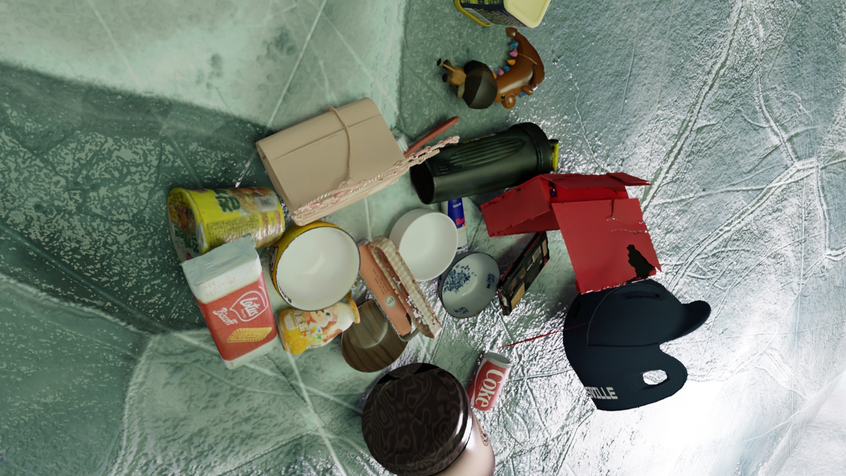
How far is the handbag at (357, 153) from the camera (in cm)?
69.0
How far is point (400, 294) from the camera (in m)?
0.827
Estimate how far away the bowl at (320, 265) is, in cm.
78.5
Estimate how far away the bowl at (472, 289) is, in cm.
96.3
